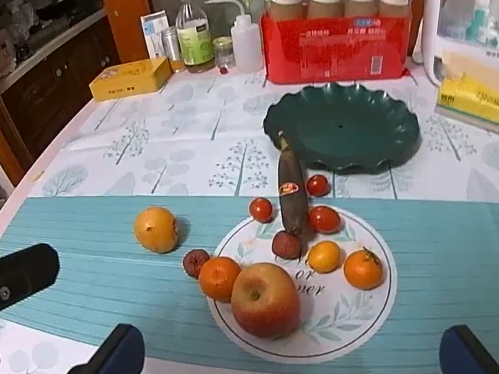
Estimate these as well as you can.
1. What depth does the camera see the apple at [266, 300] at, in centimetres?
29.9 centimetres
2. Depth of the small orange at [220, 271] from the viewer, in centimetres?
34.1 centimetres
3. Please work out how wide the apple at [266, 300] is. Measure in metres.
0.061 metres
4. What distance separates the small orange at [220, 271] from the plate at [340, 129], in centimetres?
31.6 centimetres
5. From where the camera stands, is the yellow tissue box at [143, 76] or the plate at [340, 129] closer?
the plate
